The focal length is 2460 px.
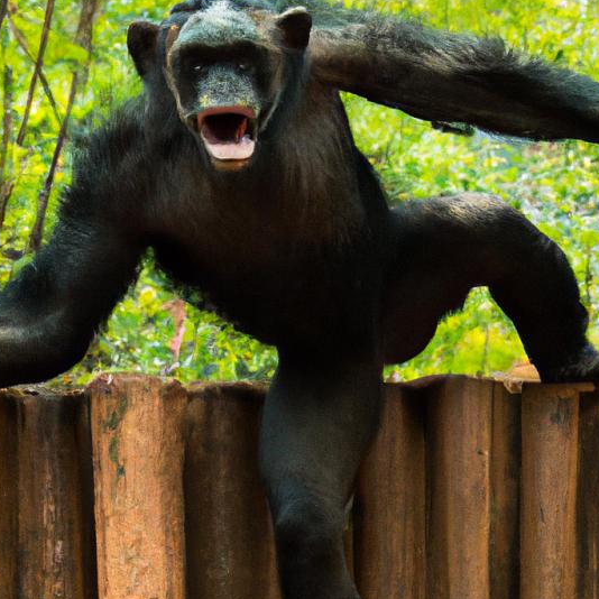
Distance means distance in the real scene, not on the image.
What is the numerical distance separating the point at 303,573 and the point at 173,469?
0.49m

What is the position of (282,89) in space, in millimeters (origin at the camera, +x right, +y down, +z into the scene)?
(-52, -632, 7383)

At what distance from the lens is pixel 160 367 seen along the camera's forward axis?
48.5ft

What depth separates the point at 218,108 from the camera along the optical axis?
266 inches

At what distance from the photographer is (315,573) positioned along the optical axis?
7.23 m

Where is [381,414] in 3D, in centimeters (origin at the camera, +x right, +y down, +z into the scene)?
(27, 38, 805)

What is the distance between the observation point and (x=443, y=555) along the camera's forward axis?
26.5ft

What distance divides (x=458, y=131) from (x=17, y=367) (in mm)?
1671

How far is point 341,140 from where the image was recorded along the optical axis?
774 cm

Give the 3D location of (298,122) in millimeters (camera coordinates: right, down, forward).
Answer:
(-2, -539, 7505)

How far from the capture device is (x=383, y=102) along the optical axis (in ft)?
25.8

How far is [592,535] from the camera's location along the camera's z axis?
793cm

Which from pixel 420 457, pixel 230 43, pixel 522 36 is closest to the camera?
pixel 230 43

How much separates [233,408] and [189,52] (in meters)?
1.38

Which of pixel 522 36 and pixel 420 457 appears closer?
pixel 420 457

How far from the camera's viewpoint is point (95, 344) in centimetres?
1399

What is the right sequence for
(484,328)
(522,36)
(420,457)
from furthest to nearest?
(522,36)
(484,328)
(420,457)

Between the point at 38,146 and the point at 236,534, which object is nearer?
the point at 236,534

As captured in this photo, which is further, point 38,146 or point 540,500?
point 38,146

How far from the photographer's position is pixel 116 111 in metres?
7.87

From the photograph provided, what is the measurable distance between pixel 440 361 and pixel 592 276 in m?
2.15

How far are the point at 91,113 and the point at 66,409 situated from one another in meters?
1.25

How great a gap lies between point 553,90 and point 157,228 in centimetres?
135
